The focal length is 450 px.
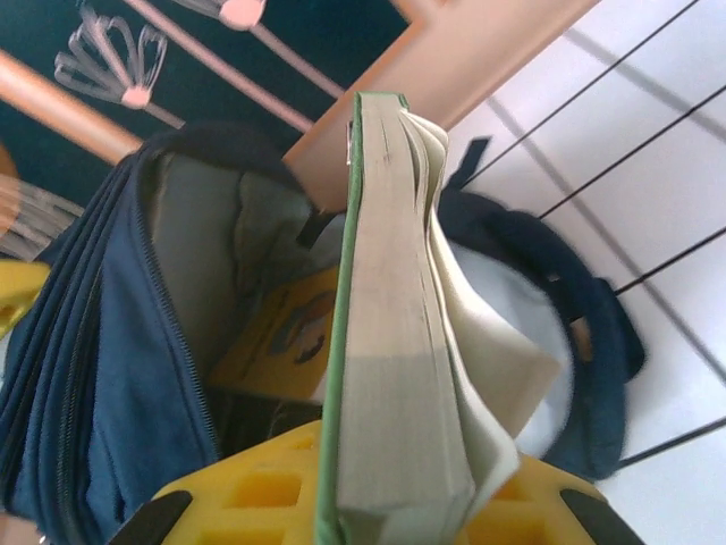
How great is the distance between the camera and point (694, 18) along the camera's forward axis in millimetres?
374

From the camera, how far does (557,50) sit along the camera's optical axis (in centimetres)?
47.1

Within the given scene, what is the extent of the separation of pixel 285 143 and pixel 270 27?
130 mm

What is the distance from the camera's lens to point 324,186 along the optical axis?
60.1 centimetres

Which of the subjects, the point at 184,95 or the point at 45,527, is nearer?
the point at 45,527

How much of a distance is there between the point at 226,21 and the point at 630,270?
17.19 inches

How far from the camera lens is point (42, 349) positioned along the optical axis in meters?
0.228

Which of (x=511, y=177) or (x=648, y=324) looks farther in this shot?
(x=511, y=177)

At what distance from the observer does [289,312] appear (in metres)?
0.465

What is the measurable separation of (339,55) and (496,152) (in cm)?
20.2

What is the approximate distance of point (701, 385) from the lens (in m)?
0.259

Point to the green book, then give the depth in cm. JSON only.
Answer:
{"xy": [391, 318], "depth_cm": 6.8}

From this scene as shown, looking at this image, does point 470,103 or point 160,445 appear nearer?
point 160,445

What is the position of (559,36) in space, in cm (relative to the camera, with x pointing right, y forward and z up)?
(21.3, 47.8, 25.9)

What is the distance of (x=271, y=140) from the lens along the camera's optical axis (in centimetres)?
54.7

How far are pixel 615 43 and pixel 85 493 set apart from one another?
21.16 inches

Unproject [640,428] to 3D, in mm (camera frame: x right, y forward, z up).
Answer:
(169, 270, -92)

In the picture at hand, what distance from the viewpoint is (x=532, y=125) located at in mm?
448
